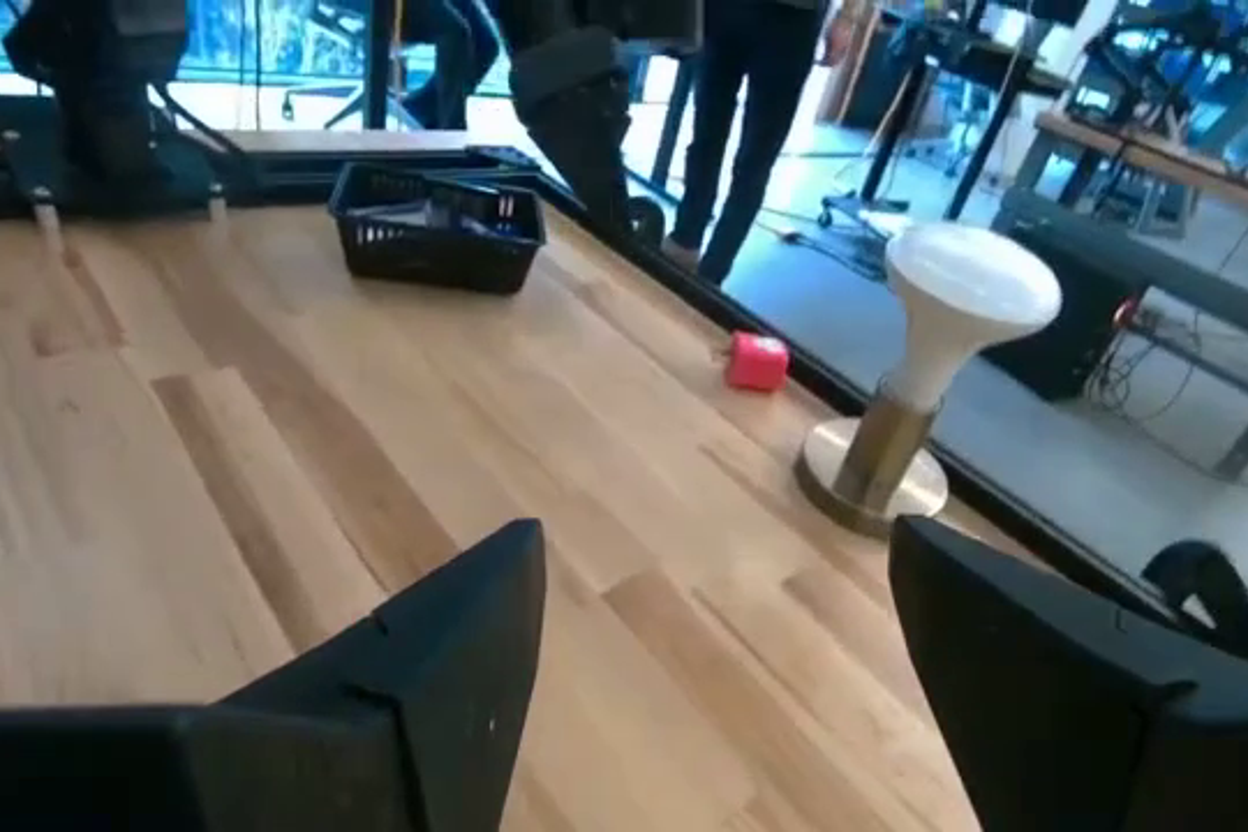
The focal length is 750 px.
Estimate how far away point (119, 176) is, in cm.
54.5
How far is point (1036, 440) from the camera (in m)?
2.37
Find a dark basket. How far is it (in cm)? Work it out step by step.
Position in the image: (440, 232)
Edges: (334, 216), (540, 245)
Size in the image = sqrt((540 - 334)**2 + (245 - 216)**2) = 208 px
Physical size ~ 14.7 cm
Distance from the camera = focal length * physical size / size in the image = 750 * 14.7 / 208 = 53.0 cm
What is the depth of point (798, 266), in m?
3.08
